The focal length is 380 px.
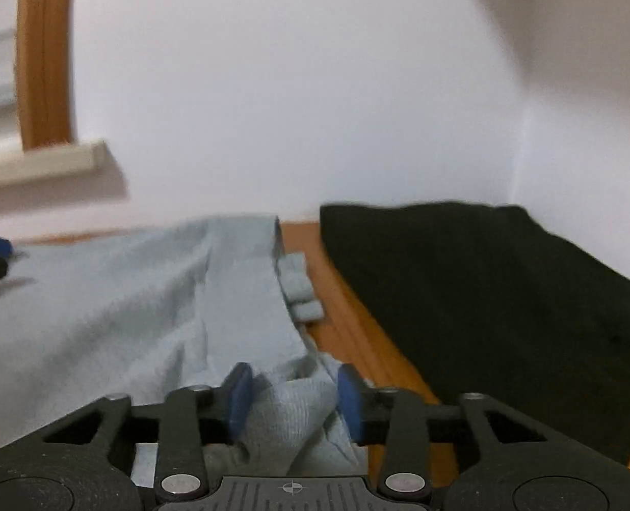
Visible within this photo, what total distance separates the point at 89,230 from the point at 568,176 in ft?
2.00

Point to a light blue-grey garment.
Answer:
[82,309]

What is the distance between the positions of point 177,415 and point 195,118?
1.280 feet

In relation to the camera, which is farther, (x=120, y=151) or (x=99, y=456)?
(x=120, y=151)

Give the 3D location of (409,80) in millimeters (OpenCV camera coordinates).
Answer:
(122, -228, 444)

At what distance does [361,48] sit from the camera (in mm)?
413

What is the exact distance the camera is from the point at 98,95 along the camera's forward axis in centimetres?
35.6

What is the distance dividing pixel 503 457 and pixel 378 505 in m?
0.03

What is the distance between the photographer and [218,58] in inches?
14.91

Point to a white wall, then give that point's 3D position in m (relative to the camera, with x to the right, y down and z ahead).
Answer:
(286, 95), at (-0.031, -0.189, 0.418)

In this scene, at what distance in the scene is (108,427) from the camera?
0.07 meters

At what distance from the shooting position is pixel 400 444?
69 mm

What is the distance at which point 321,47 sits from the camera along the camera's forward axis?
0.40m

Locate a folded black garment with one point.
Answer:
(516,309)

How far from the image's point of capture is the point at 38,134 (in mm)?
338

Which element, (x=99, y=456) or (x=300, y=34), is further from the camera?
(x=300, y=34)

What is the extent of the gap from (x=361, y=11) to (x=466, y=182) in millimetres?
278

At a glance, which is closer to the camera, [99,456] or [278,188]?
[99,456]

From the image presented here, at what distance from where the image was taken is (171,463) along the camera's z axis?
0.06 meters

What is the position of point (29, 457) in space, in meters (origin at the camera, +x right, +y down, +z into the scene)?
(-0.054, 0.037, 0.049)
